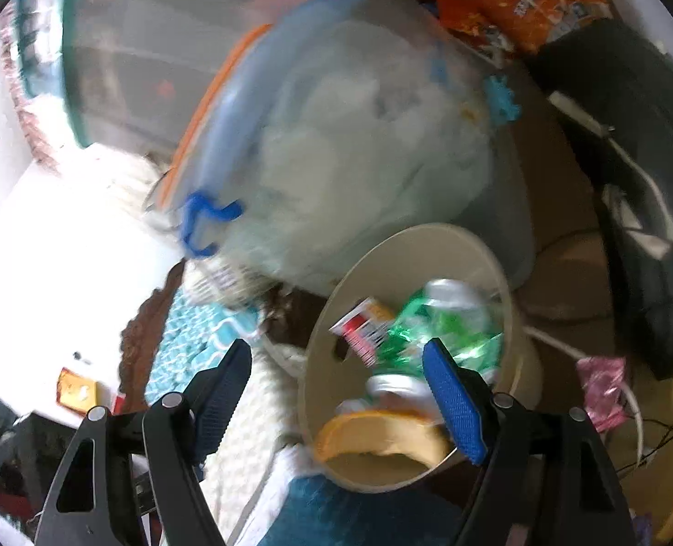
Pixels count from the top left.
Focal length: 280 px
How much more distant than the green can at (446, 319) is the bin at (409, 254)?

Roughly 7.7 cm

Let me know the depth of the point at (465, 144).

Roughly 19.6 cm

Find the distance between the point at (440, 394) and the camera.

Roughly 9.1 cm

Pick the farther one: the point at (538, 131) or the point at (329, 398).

The point at (538, 131)

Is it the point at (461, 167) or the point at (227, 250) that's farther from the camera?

The point at (227, 250)

